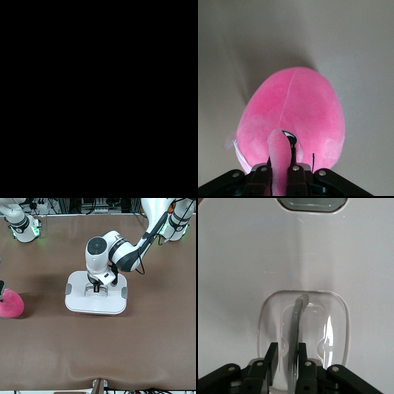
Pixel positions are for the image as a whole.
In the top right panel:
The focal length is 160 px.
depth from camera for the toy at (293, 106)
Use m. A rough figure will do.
Roughly 0.18 metres.
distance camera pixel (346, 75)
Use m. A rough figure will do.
Roughly 0.32 metres.
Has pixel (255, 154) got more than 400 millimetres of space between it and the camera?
No.
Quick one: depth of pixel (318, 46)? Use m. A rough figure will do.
Roughly 0.31 metres.
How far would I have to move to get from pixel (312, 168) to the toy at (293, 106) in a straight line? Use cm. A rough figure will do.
Roughly 8 centimetres.
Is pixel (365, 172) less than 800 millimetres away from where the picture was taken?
Yes.
